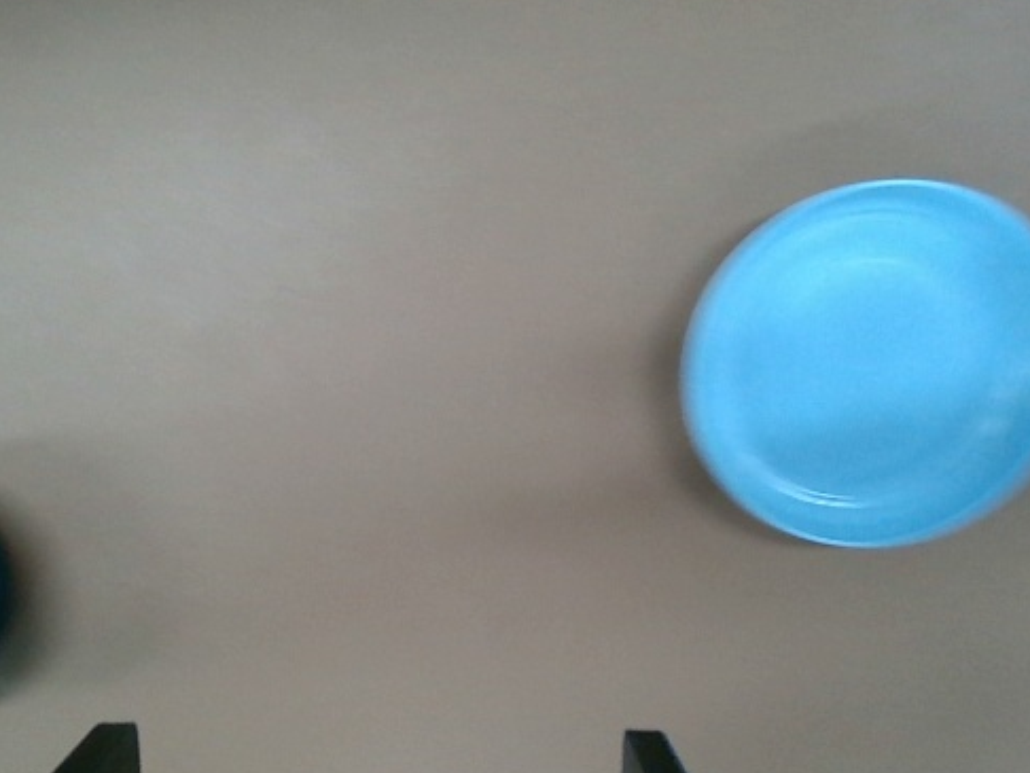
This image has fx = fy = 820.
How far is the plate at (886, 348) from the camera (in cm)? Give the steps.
Real span ≈ 19.8 cm
Opposite edges: (884, 181), (884, 545)
Span in the image = 545 - 181 = 364 px
Distance = focal length × real span / span in the image = 820 × 19.8 / 364 = 44.6 cm
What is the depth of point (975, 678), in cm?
49.1
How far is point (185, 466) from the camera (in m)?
0.523
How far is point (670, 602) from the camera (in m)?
0.504
